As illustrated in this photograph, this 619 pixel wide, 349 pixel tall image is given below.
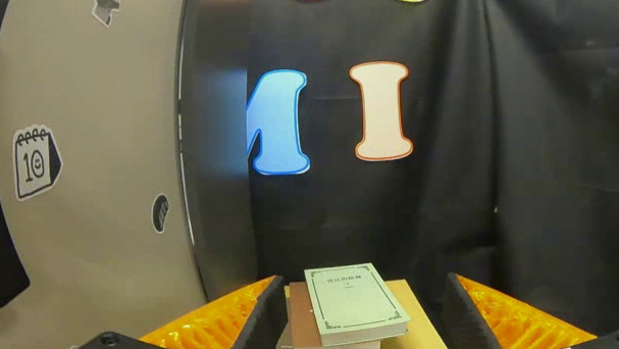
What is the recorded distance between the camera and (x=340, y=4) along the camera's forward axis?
82.4 cm

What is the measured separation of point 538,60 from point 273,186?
0.801 m

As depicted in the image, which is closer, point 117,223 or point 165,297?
point 117,223

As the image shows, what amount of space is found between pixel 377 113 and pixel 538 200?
1.675 ft

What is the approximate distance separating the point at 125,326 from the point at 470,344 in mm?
259

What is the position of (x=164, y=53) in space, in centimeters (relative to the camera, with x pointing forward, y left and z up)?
(31.1, 16.6, 14.4)

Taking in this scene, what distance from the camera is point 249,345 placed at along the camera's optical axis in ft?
0.317

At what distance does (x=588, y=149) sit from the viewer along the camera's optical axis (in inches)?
20.67

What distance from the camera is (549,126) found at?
624 millimetres

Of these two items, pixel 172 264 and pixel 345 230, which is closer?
pixel 172 264

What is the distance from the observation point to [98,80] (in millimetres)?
208

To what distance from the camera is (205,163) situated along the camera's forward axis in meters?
0.426

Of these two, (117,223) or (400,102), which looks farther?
(400,102)

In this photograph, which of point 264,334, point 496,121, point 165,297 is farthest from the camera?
point 496,121

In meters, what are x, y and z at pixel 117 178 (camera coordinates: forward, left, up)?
(0.247, 0.167, -0.007)

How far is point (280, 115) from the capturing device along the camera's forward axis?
2.720ft

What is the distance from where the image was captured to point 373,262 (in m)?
0.939

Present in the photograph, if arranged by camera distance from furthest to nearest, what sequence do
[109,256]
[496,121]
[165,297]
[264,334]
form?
[496,121]
[165,297]
[109,256]
[264,334]

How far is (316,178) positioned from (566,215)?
2.145 ft

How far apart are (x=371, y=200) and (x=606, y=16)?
843mm

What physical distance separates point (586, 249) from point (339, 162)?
690 millimetres

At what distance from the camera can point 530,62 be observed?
65.4 cm

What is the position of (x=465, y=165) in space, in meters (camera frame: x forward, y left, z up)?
(0.851, -0.444, 0.023)
